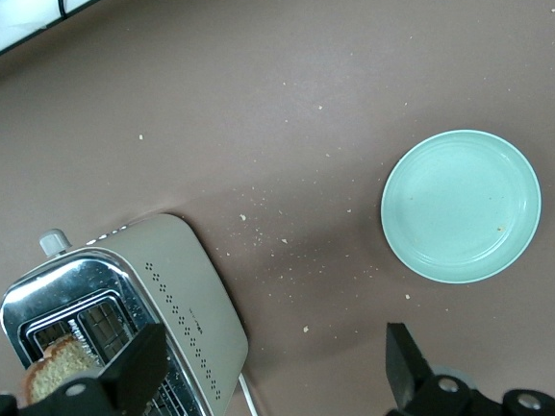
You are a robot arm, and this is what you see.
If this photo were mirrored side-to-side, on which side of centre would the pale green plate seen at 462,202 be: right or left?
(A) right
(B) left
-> B
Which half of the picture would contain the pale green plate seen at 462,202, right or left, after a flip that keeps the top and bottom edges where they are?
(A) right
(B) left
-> B
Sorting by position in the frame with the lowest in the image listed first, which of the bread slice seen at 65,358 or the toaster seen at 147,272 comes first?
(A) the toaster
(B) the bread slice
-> B
